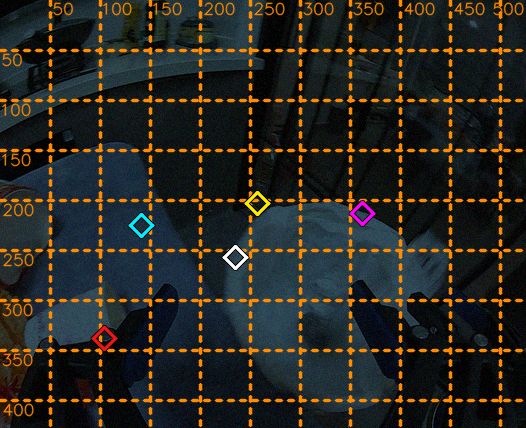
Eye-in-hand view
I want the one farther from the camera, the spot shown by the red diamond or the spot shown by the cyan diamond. The spot shown by the cyan diamond.
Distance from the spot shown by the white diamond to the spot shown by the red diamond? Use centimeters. 17.3 centimetres.
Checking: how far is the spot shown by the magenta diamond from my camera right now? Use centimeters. 30.7 centimetres.
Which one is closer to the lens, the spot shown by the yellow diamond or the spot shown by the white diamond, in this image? The spot shown by the white diamond.
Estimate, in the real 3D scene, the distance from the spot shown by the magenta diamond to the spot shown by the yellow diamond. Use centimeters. 94.4 centimetres.
